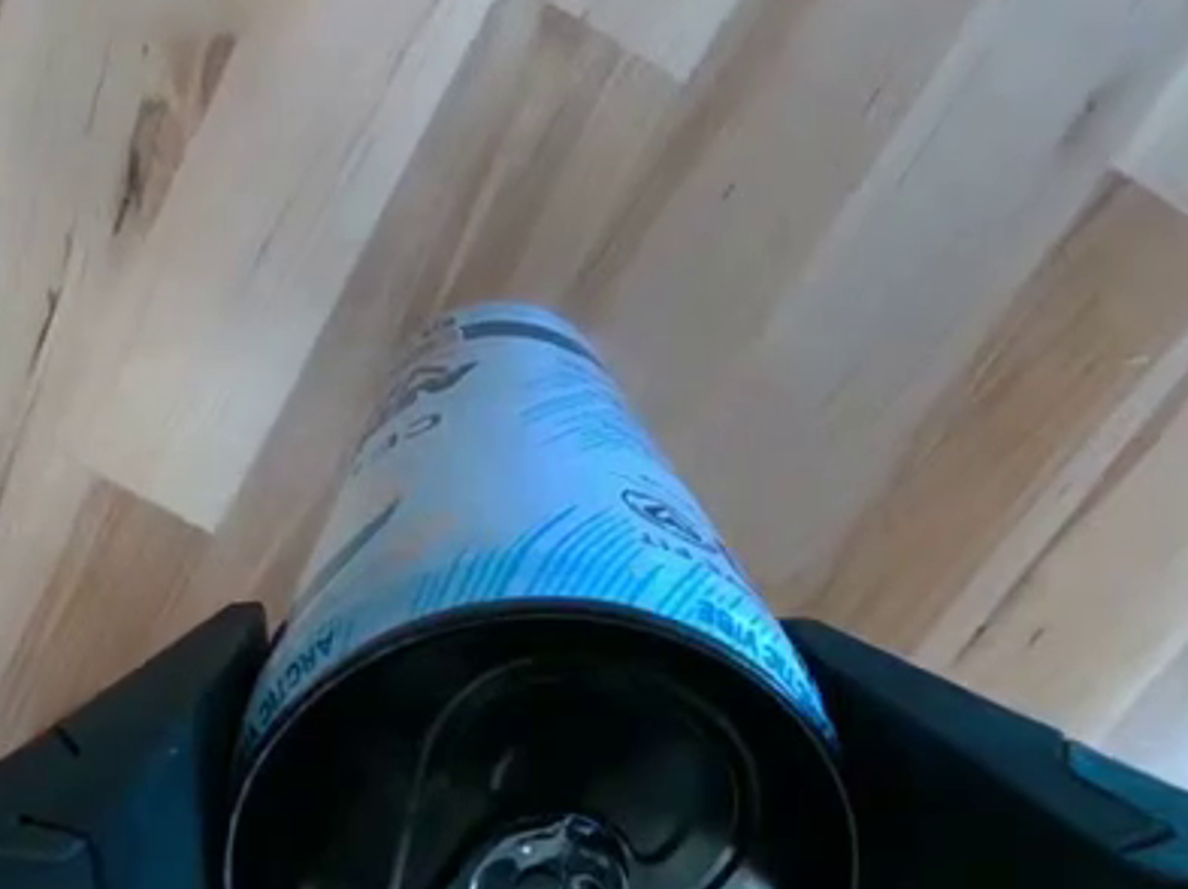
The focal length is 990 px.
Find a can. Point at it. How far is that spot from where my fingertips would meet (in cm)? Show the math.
Where the fingertips would meet: at (547, 658), depth: about 10.9 cm
Can: at (545, 848), depth: about 8.5 cm
Forward = object depth - fingertip depth = 8.5 - 10.9 = -2.4 cm
Right of the fingertips: about -0.2 cm
Down from the fingertips: about 1.2 cm
Straight-line distance = sqrt(forward^2 + right^2 + down^2) = sqrt((-2.4)^2 + (-0.2)^2 + 1.2^2) = 2.7 cm
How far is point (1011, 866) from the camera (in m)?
0.070
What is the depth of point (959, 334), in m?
0.223
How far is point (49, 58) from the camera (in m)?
0.213
